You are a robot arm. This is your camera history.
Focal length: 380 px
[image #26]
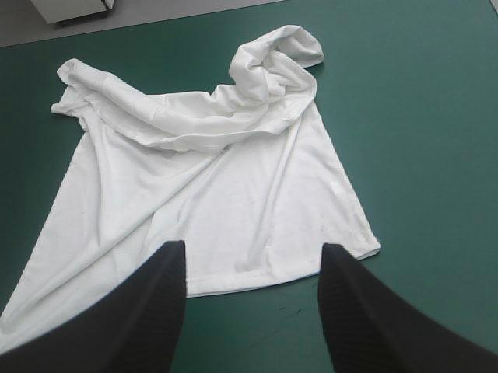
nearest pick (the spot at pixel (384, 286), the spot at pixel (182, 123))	the spot at pixel (384, 286)
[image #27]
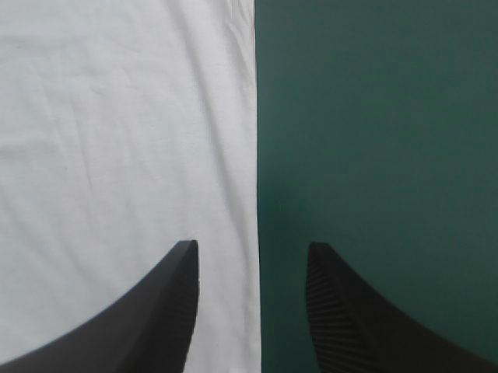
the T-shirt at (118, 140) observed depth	0.301 meters
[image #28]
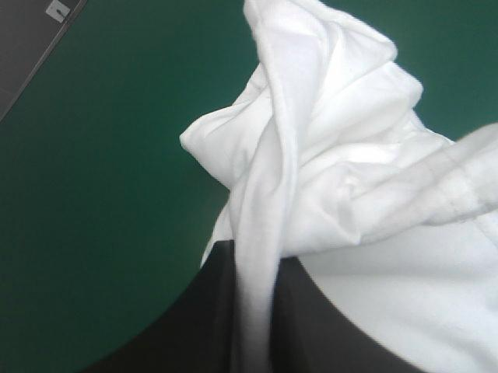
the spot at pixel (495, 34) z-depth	0.283 meters
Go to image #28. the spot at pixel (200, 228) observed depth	0.349 meters
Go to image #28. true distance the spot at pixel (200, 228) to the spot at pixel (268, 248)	0.255 meters
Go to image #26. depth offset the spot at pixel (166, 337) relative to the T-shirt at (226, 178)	-0.423 meters
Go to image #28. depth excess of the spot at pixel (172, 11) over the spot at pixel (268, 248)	0.372 meters
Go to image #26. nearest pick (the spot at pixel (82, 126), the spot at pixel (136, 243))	the spot at pixel (136, 243)
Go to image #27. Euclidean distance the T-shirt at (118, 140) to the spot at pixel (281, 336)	0.194 meters
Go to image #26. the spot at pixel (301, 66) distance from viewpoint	0.599 meters
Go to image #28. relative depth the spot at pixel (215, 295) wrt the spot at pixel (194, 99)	-0.322 meters
